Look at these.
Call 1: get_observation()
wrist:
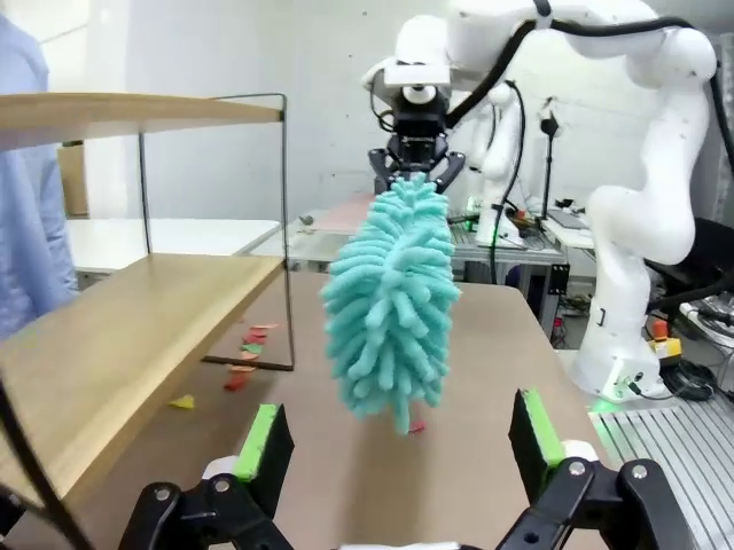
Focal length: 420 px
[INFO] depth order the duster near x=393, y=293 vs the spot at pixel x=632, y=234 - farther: the spot at pixel x=632, y=234
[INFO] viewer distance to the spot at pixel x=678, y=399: 67.3 cm
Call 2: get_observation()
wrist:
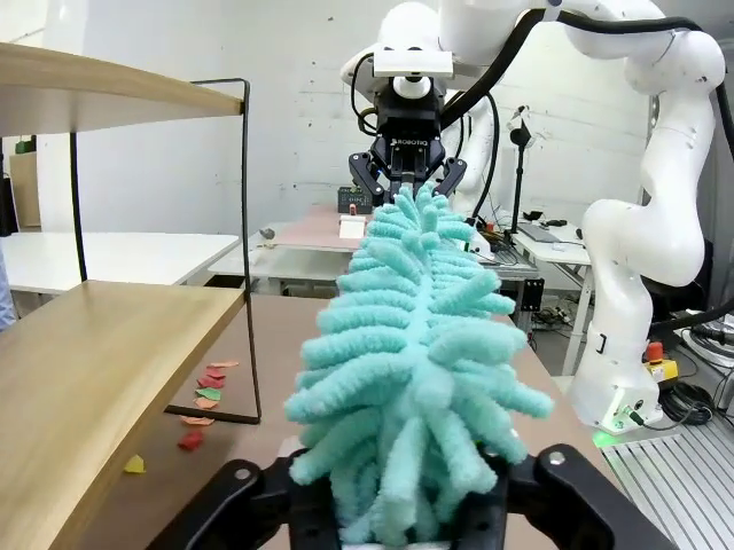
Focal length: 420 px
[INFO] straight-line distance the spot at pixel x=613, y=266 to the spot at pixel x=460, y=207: 108.5 cm
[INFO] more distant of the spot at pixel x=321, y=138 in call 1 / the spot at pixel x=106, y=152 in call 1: the spot at pixel x=321, y=138 in call 1
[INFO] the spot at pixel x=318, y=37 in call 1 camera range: 288.6 cm
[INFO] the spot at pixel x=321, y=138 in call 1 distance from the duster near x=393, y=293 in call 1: 322.9 cm
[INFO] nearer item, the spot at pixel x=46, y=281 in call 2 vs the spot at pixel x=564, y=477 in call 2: the spot at pixel x=564, y=477 in call 2
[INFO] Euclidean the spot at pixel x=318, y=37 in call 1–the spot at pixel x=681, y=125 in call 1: 303.5 cm
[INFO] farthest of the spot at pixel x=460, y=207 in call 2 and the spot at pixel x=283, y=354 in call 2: the spot at pixel x=460, y=207 in call 2
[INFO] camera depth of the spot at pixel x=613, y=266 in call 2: 62.5 cm
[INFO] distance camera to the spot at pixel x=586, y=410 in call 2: 65.8 cm
